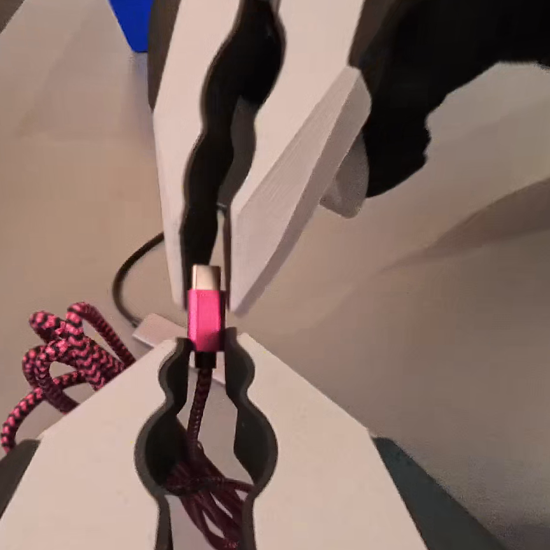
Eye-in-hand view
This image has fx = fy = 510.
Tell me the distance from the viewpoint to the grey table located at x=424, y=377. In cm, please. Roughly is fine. 29 cm.
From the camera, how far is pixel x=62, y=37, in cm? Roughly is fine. 58 cm.
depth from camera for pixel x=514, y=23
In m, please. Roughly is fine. 0.23 m.
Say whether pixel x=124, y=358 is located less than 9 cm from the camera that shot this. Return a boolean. False
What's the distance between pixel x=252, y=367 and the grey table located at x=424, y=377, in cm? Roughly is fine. 19 cm.
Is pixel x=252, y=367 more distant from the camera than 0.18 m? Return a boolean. False
